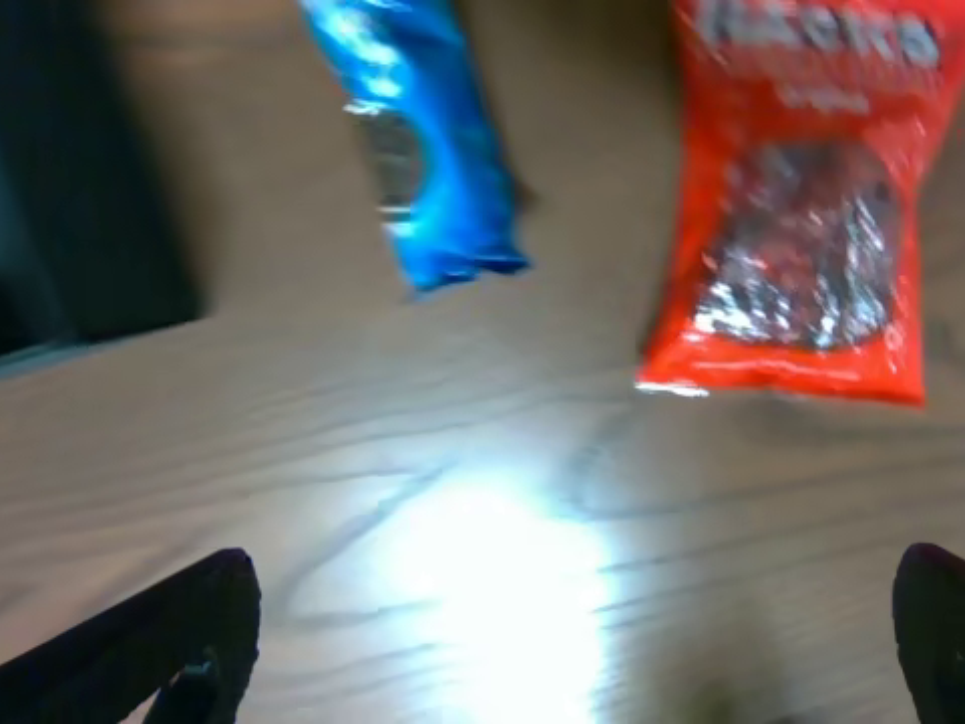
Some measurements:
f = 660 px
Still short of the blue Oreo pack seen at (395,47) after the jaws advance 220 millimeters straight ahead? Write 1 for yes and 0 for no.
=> 0
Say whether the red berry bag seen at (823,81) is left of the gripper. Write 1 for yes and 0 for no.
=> 0
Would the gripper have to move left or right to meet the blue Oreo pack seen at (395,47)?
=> left
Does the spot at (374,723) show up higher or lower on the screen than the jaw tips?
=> lower
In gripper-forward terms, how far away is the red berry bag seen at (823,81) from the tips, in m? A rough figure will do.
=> 0.17 meters
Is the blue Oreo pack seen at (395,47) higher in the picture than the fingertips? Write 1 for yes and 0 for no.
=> 1
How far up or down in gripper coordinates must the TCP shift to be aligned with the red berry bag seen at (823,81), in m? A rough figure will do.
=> up: 0.07 meters
